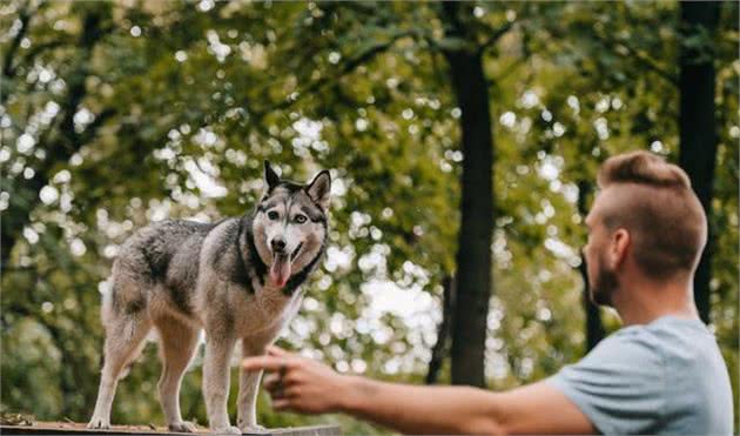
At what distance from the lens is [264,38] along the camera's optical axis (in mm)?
15273

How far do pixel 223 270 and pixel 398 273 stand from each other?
9.26 meters

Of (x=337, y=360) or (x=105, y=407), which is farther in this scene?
(x=337, y=360)

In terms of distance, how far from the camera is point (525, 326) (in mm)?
26062

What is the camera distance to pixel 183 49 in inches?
627

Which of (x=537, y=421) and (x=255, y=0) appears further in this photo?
(x=255, y=0)

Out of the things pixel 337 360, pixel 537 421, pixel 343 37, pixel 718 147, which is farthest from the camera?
pixel 337 360

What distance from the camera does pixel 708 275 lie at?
13.6m

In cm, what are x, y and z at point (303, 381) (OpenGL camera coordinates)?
(-14, -34, -240)

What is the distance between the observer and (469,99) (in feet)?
49.0

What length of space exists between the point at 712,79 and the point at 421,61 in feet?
16.3

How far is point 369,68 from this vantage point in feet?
55.0

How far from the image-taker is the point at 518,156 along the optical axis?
18.7 metres

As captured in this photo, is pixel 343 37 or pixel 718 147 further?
pixel 718 147

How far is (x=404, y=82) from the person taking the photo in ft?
55.8

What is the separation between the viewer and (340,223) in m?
14.7

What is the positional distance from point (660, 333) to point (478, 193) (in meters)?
12.0

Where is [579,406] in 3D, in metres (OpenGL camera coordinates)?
(0.45, -0.40, -2.49)

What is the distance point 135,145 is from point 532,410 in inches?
532

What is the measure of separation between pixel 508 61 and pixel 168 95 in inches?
252

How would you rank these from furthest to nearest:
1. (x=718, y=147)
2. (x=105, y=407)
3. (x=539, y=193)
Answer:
(x=539, y=193)
(x=718, y=147)
(x=105, y=407)

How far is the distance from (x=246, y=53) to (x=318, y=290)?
11.9 feet

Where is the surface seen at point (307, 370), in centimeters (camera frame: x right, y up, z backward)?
(-13, -32, -241)
